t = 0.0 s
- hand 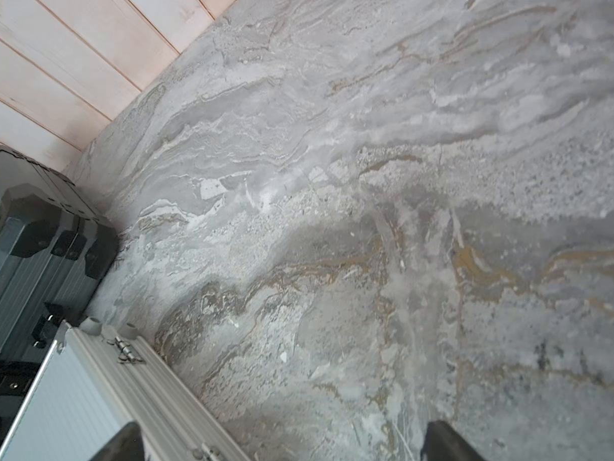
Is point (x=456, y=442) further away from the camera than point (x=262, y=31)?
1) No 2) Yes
1) No
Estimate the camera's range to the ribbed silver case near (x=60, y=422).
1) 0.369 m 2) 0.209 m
2) 0.209 m
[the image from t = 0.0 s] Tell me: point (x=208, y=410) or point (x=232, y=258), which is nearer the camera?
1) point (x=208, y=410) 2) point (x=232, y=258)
1) point (x=208, y=410)
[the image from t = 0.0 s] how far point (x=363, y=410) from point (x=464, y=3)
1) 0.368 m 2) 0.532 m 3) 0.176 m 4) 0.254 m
4) 0.254 m
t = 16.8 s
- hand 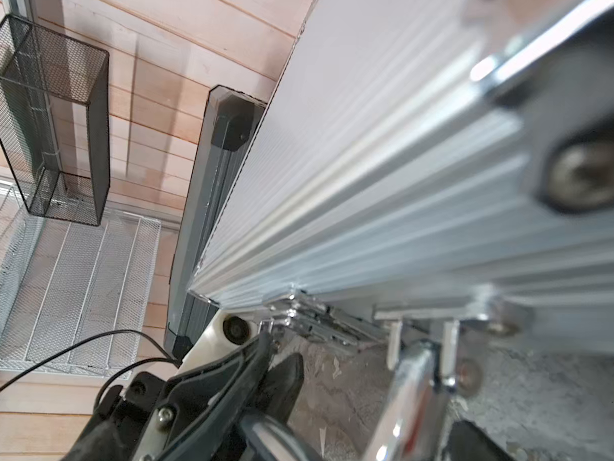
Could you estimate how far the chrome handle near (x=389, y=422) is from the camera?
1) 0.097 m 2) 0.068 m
2) 0.068 m
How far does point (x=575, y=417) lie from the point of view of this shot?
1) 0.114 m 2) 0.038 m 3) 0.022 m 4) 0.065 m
1) 0.114 m
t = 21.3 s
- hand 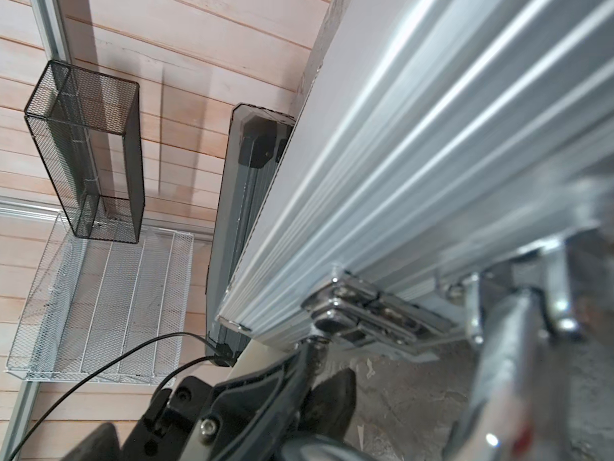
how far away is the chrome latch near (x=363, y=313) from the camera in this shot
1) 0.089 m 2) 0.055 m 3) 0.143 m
1) 0.089 m
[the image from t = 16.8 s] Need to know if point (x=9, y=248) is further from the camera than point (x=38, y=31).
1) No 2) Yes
2) Yes
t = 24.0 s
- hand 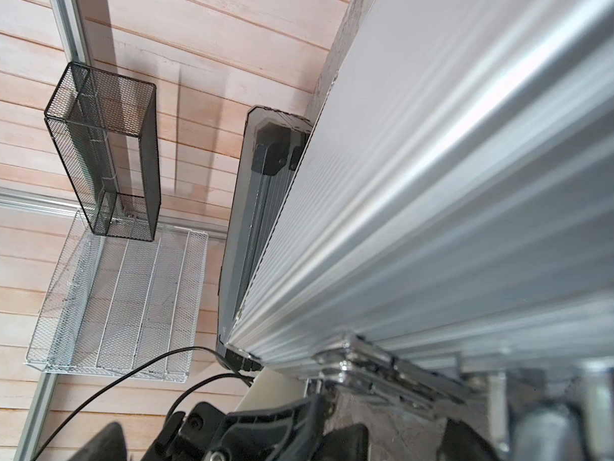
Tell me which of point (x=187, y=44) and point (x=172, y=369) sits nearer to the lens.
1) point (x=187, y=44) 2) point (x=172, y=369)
1) point (x=187, y=44)
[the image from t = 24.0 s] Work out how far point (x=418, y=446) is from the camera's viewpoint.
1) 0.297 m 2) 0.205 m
2) 0.205 m
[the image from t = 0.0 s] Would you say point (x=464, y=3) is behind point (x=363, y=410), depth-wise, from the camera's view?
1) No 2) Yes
2) Yes
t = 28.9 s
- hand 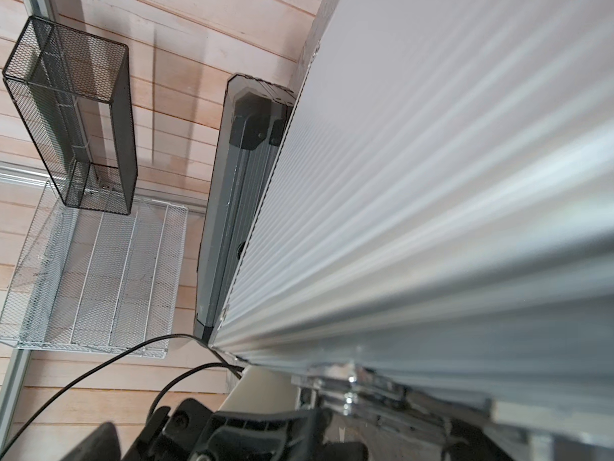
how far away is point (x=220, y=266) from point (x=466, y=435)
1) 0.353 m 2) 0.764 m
1) 0.353 m
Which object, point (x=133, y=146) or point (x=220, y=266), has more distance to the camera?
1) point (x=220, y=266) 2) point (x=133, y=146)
2) point (x=133, y=146)
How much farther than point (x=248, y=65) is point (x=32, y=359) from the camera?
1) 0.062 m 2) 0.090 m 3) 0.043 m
2) 0.090 m
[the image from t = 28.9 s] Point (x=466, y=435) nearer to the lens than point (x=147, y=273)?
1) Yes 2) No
1) Yes
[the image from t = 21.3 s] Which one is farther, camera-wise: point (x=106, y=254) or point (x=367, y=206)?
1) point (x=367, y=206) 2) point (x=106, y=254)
2) point (x=106, y=254)
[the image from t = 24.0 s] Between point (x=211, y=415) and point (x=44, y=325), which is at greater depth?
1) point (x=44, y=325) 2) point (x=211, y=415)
1) point (x=44, y=325)
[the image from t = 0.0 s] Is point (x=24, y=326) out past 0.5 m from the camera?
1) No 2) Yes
1) No
